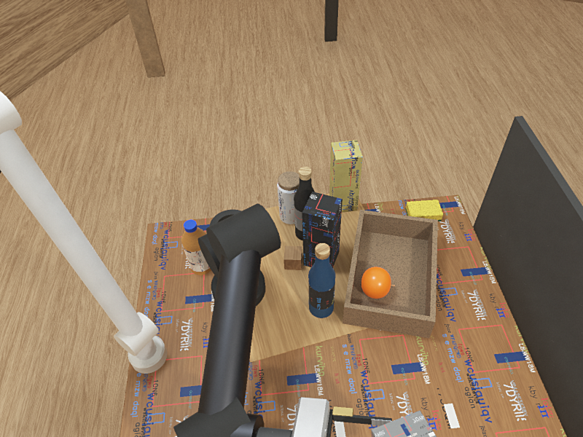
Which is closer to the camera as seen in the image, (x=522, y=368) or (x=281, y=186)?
(x=522, y=368)

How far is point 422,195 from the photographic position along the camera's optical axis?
2450 millimetres

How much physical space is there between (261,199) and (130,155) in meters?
0.832

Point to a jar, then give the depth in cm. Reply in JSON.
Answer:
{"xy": [287, 195], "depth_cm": 127.0}

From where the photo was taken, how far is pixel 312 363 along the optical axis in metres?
1.093

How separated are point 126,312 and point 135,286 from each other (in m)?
1.241

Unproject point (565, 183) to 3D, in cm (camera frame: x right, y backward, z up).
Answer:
(60.1, -107.5, 7.8)

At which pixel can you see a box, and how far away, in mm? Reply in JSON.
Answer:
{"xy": [345, 173], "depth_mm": 1272}

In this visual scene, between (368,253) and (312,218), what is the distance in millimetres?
245

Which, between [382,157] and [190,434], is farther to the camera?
[382,157]

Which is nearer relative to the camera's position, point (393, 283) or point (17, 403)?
point (393, 283)

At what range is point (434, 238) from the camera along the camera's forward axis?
121.7cm

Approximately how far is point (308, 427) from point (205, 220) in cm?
74.2

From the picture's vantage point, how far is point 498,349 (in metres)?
1.101

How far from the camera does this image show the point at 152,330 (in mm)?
1026

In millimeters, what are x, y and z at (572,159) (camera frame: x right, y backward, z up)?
(1483, -2584, 310)

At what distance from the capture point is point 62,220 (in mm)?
798

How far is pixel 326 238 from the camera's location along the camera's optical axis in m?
1.152

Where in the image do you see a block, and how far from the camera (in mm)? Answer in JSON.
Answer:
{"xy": [293, 258], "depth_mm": 1231}

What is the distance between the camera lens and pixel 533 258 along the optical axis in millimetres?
1207
